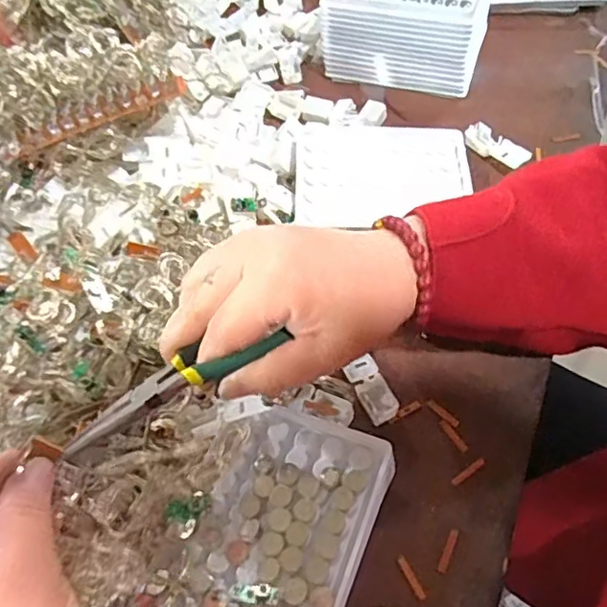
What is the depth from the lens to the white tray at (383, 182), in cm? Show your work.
Opposite edges: (294, 175), (471, 175)
Actual size parallel to the image plane ≈ 13.3 cm
Apparent size = 471 - 294 = 177 px
Focal length ≈ 590 px
Depth = focal length * actual size / apparent size = 590 * 13.3 / 177 = 44.3 cm
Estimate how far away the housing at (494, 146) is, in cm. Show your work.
Opposite edges: (465, 129), (523, 164)
Actual size parallel to the image plane ≈ 5.2 cm
Apparent size = sqrt((523 - 465)^2 + (164 - 129)^2) = 68 px
Depth = focal length * actual size / apparent size = 590 * 5.2 / 68 = 45.1 cm
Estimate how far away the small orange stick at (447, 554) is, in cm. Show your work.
Opposite edges: (455, 529), (440, 573)
Actual size parallel to the image plane ≈ 2.5 cm
Apparent size = sqrt((455 - 440)^2 + (573 - 529)^2) = 46 px
Depth = focal length * actual size / apparent size = 590 * 2.5 / 46 = 32.1 cm
